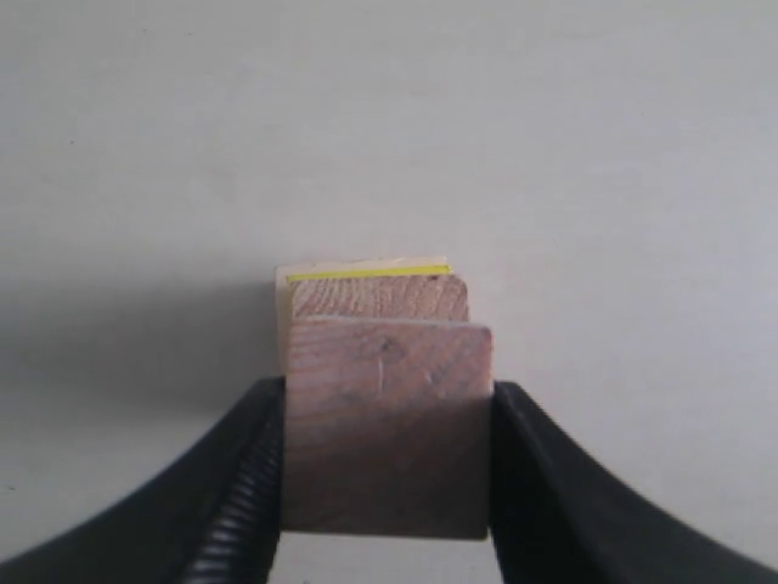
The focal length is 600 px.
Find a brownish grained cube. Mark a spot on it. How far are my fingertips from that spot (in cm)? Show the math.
Where the fingertips would meet: at (395, 424), depth ≈ 12.0 cm
Brownish grained cube: at (387, 428), depth ≈ 9.8 cm
Ahead = object depth − fingertip depth = 9.8 − 12.0 = -2.2 cm
Right of the fingertips ≈ -0.2 cm
Down from the fingertips ≈ -0.5 cm
Distance = √(ahead² + right² + down²) = √((-2.2)² + (-0.2)² + (-0.5)²) = 2.3 cm
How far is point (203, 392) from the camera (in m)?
0.338
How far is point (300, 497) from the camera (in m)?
0.076
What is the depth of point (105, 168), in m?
0.347
